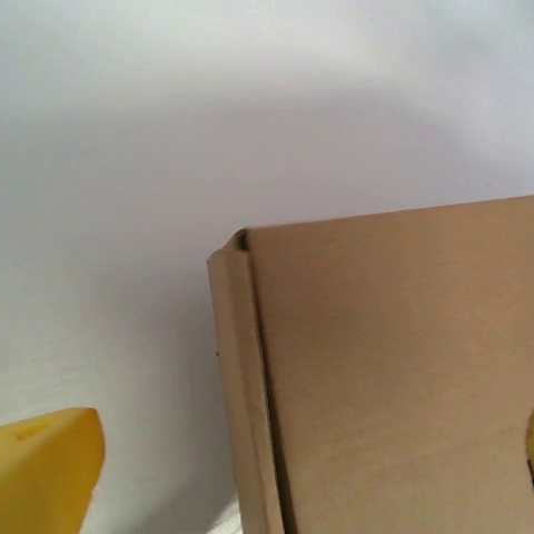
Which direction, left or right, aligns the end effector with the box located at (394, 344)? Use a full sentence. In the photo, the box located at (394, 344) is found to the right of the gripper.
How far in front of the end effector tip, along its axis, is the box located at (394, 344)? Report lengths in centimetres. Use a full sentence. Depth-wise, along the approach, the box located at (394, 344) lies in front of the fingers by 2.9 centimetres.
